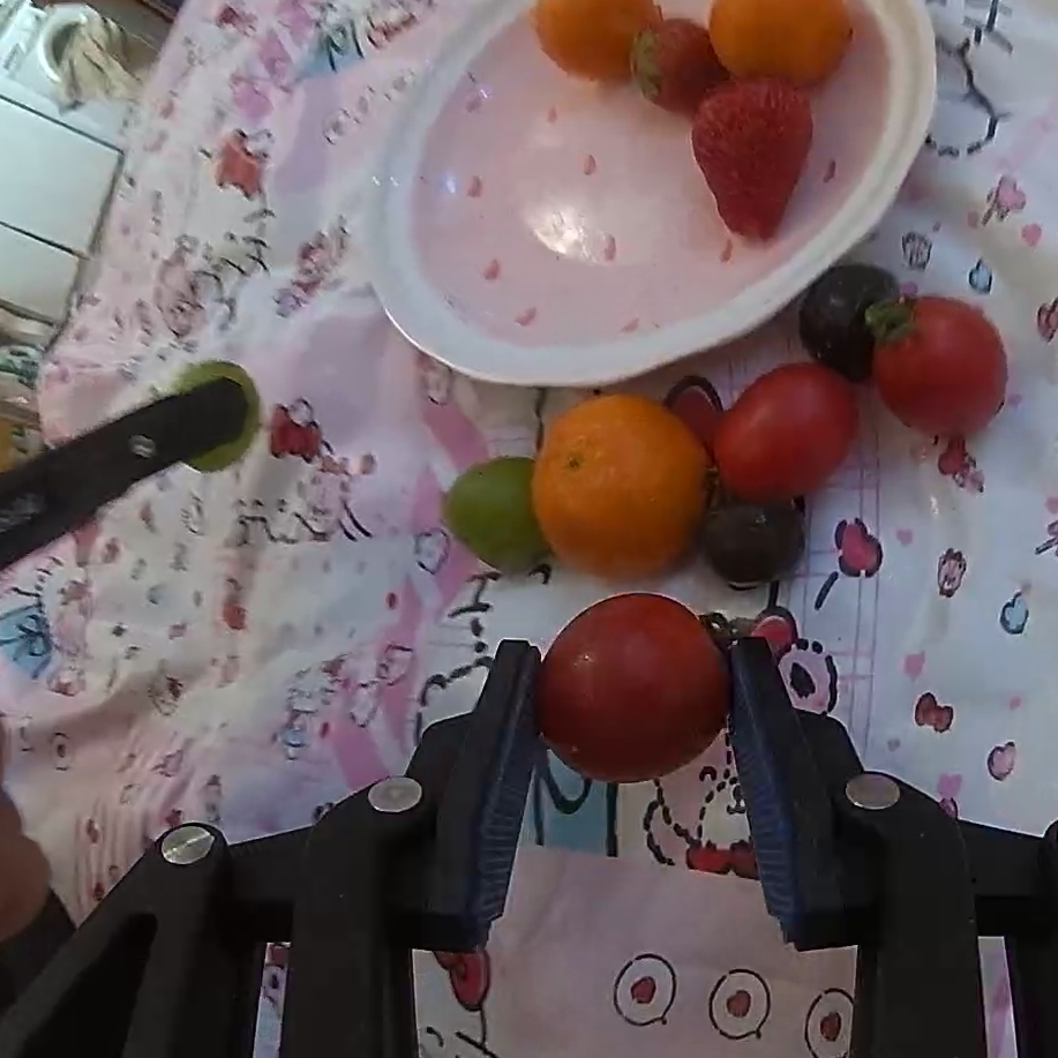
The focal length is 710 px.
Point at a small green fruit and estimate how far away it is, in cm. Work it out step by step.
Pixel: (494, 510)
Endpoints: (483, 463), (503, 573)
Size in the image = √((503 - 483)² + (573 - 463)²) = 112 px
Actual size ≈ 3.0 cm
Distance = focal length · actual size / size in the image = 710 · 3.0 / 112 = 19.0 cm
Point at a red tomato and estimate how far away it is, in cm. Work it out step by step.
Pixel: (635, 685)
Endpoints: (567, 624), (697, 755)
Size in the image = √((697 - 567)² + (755 - 624)²) = 185 px
Actual size ≈ 3.1 cm
Distance = focal length · actual size / size in the image = 710 · 3.1 / 185 = 11.9 cm
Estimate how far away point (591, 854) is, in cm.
15.2
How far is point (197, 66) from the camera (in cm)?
34.1
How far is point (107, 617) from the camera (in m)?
0.264
